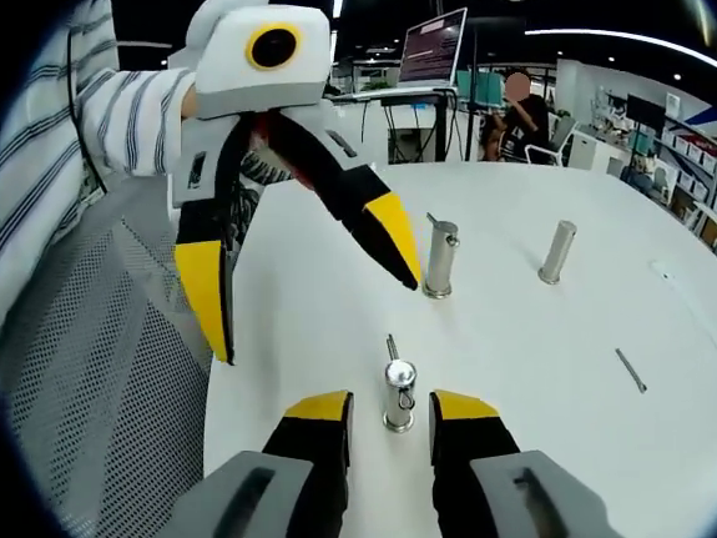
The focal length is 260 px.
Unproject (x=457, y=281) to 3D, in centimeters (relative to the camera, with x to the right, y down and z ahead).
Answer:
(9.1, 1.1, 23.3)

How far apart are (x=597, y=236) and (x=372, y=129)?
5.813 feet

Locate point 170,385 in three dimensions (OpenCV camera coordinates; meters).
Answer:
(-0.165, 0.097, 0.168)

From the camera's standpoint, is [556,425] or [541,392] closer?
[556,425]

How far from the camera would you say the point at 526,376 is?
0.481ft

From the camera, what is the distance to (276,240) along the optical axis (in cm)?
32.2

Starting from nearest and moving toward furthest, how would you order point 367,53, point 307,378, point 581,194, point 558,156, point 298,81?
point 298,81
point 307,378
point 581,194
point 558,156
point 367,53

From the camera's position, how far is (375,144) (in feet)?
5.92

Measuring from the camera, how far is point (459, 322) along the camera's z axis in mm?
195

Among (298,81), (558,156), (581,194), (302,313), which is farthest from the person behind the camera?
(558,156)

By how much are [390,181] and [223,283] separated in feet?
1.34

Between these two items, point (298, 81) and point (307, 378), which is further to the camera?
point (307, 378)

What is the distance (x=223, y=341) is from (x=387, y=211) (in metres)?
0.09

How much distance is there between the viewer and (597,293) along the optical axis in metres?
0.19

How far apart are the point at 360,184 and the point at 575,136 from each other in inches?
146.07

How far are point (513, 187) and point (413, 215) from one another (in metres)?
0.25

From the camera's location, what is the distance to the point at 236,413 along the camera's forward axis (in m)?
0.15

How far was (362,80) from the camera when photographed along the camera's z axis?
4.59 meters

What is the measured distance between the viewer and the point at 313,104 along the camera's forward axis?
0.14m

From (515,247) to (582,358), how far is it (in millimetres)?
158

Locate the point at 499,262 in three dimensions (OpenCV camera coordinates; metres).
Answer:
(0.147, -0.007, 0.249)

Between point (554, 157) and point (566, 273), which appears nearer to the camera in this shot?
point (566, 273)

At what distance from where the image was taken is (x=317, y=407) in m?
0.09
